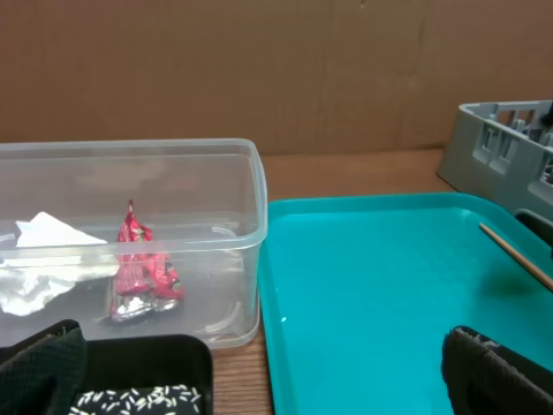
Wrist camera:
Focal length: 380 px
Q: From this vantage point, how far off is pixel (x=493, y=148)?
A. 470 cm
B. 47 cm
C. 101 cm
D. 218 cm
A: B. 47 cm
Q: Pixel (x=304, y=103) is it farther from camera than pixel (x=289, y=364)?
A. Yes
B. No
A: A. Yes
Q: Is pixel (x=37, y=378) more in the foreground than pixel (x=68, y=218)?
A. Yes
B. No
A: A. Yes
